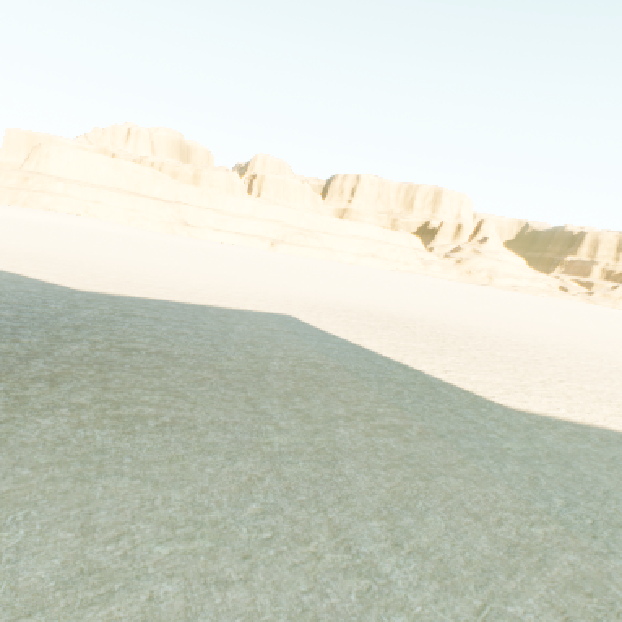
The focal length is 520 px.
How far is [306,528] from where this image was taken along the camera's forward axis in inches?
173

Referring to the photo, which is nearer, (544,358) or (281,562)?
(281,562)

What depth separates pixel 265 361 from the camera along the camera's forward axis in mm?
10628

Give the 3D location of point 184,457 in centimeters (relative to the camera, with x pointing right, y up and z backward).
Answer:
(-137, -161, -548)

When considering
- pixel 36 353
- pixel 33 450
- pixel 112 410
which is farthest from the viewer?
pixel 36 353

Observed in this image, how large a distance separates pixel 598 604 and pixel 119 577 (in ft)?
12.3

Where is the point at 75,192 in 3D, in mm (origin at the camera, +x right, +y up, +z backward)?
(-31762, 15238, -74303)

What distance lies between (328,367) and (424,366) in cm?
314

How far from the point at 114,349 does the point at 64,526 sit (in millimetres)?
6017

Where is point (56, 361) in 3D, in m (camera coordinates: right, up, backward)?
(-4.04, -0.86, -8.29)

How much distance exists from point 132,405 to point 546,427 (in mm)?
6972

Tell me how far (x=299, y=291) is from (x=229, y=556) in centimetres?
2424

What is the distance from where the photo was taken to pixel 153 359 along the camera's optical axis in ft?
30.6

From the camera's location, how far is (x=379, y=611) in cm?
341

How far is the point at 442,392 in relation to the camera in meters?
10.4

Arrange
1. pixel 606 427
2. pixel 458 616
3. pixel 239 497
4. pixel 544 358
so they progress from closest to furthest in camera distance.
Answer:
pixel 458 616
pixel 239 497
pixel 606 427
pixel 544 358

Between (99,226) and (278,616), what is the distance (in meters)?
64.7

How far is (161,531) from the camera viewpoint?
401 centimetres

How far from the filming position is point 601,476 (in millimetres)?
6916

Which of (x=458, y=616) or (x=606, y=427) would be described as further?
(x=606, y=427)

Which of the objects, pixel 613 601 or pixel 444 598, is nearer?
pixel 444 598

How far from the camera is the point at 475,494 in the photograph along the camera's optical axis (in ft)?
18.6

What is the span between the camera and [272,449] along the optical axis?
6.08m
